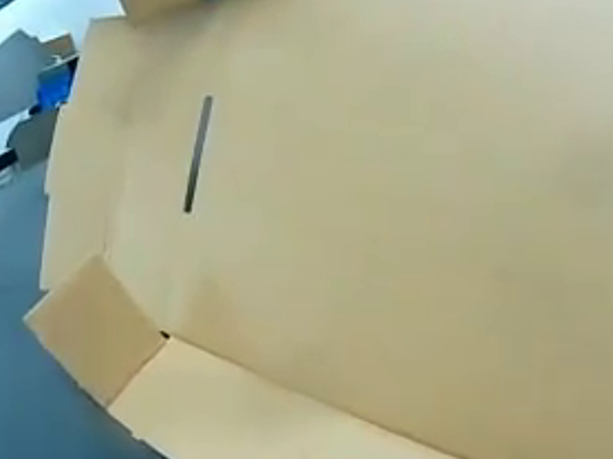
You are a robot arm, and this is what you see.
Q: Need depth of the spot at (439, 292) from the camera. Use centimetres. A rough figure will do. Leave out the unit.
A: 12
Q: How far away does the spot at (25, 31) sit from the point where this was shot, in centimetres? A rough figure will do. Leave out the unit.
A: 262
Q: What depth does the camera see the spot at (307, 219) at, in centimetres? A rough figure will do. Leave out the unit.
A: 14
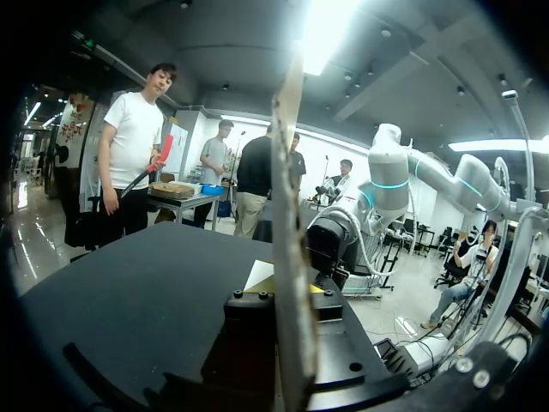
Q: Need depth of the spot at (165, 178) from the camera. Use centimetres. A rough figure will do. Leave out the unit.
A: 168
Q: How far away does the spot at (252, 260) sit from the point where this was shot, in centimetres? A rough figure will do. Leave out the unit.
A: 55
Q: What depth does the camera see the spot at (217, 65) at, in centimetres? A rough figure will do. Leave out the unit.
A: 262
